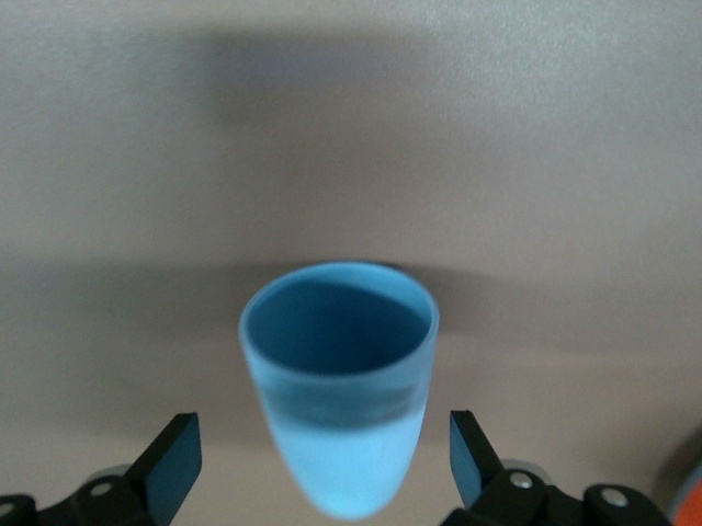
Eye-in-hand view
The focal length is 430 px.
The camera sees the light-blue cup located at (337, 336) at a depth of 21 centimetres.
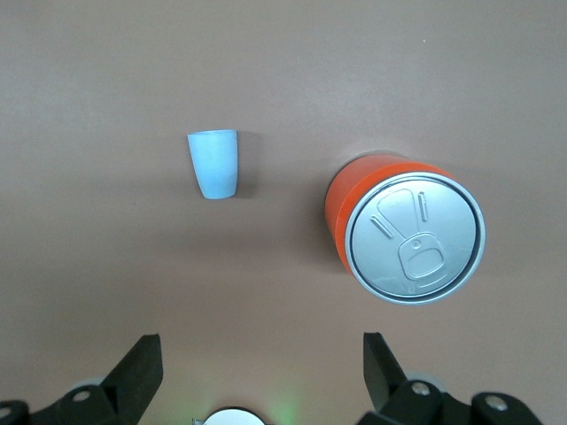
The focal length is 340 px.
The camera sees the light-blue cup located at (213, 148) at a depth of 53 centimetres.
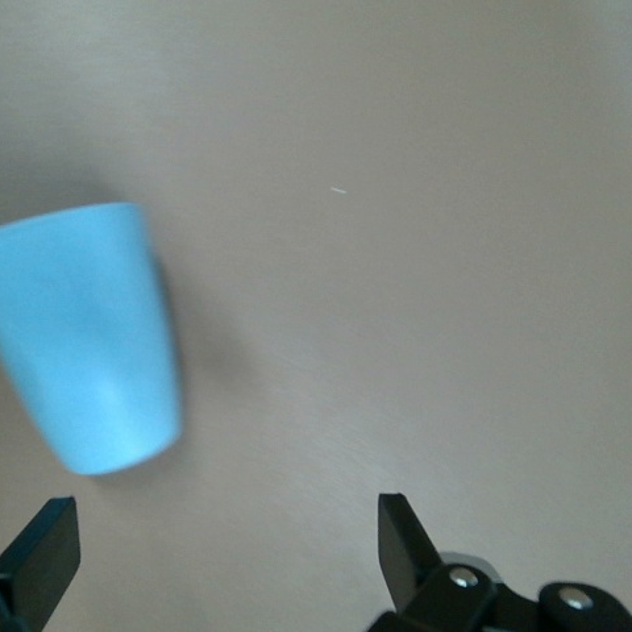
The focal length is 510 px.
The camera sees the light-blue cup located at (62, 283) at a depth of 19 centimetres.
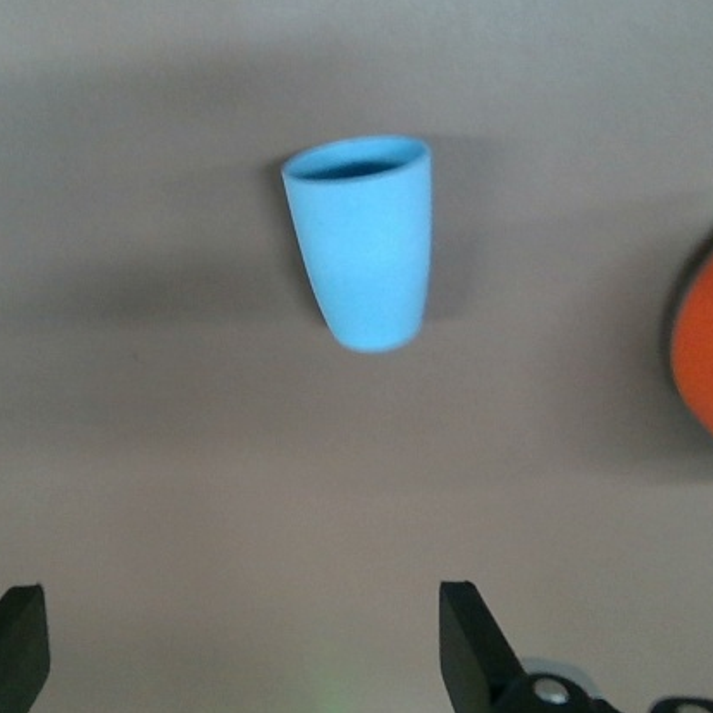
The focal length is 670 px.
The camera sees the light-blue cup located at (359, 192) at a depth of 32 centimetres.
